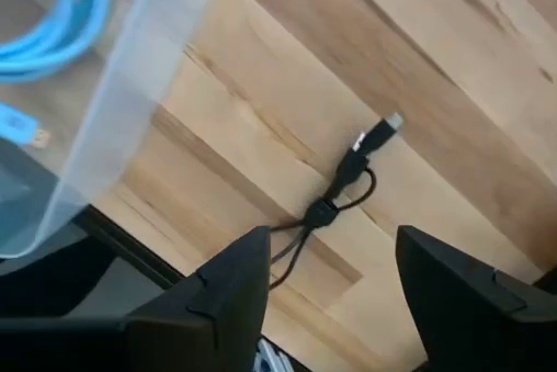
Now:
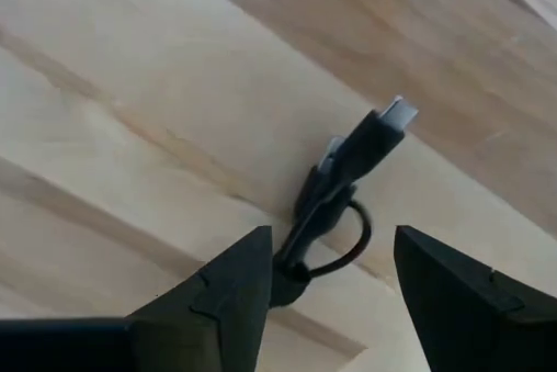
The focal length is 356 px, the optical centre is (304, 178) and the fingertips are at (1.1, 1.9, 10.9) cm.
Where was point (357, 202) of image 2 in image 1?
[369, 168]
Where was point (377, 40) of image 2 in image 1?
[387, 89]
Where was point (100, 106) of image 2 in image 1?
[248, 105]
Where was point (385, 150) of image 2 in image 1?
[386, 139]
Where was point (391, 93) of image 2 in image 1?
[390, 113]
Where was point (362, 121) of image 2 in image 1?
[376, 123]
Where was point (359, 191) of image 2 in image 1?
[370, 162]
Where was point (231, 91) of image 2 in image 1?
[314, 103]
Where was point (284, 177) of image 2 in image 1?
[333, 151]
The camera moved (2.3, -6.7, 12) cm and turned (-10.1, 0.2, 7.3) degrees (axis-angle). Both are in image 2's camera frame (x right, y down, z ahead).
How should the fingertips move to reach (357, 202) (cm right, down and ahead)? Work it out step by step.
Match in image 1: (369, 168)
Lens distortion: small
Corrected for the turn = (369, 168) rotated by (10.1, -0.2, -7.3) degrees = (363, 96)
Shift in y = 96 - 202 = -106 px
Pixels from centre = 96 - 178 = -82 px
Depth = (focal length × move down - pixels from centre × move ahead) / shift = (356 × (-6.7) - (-82) × 12) / (-106) = (-2385.2 - (-984)) / (-106) = -1401.2 / (-106) = 13.2 cm
Right of the camera = (x - centre x) × depth / focal length = (357 - 304) × 13.2 / 356 = 2.0 cm
Down from the camera = (y - centre y) × depth / focal length = (202 - 178) × 13.2 / 356 = 0.9 cm
Offset = (right, down, depth) - fingertips = (2.0, 0.9, 13.2) - (1.1, 1.9, 10.9) = (0.9, -1.0, 2.3) cm
Between the fingers? no
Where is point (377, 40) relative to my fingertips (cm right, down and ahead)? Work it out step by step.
Match in image 1: (387, 89)
Lens distortion: small
Corrected for the turn = (387, 89) rotated by (10.1, -0.2, -7.3) degrees = (374, 8)
Shift in y = 8 - 40 = -32 px
Pixels from centre = 8 - 178 = -170 px
Depth = (focal length × move down - pixels from centre × move ahead) / shift = (356 × (-6.7) - (-170) × 12) / (-32) = (-2385.2 - (-2040)) / (-32) = -345.2 / (-32) = 10.8 cm
Right of the camera = (x - centre x) × depth / focal length = (377 - 304) × 10.8 / 356 = 2.2 cm
Down from the camera = (y - centre y) × depth / focal length = (40 - 178) × 10.8 / 356 = -4.2 cm
Offset = (right, down, depth) - fingertips = (2.2, -4.2, 10.8) - (1.1, 1.9, 10.9) = (1.1, -6.1, -0.1) cm
Between the fingers? no
